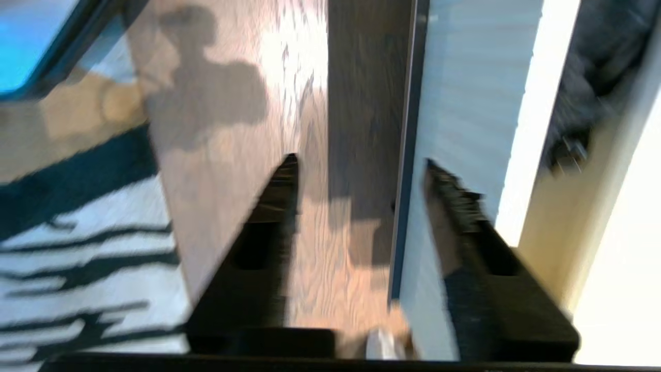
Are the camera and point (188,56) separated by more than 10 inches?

Yes

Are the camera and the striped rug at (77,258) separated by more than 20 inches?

Yes

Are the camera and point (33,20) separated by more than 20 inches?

No

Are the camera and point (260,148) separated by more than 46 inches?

No

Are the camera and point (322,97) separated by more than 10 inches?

Yes

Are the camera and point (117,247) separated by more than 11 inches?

Yes

